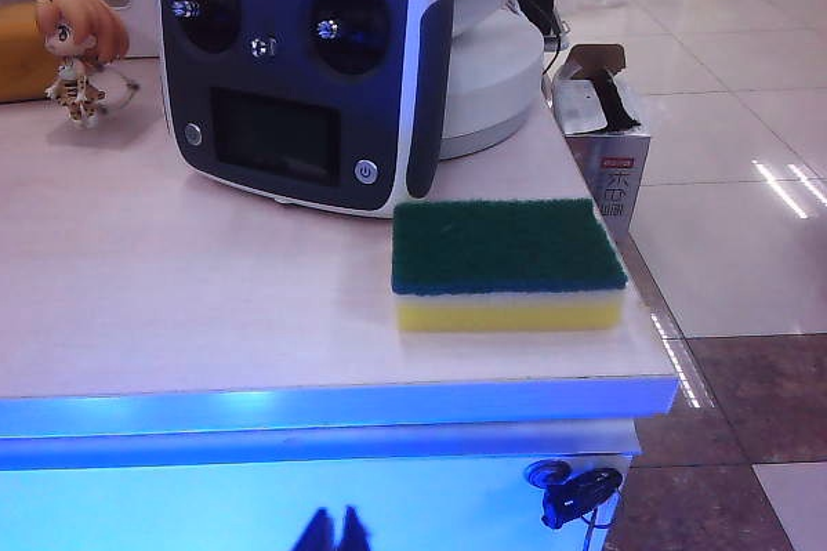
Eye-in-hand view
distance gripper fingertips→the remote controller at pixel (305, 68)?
~27.6 cm.

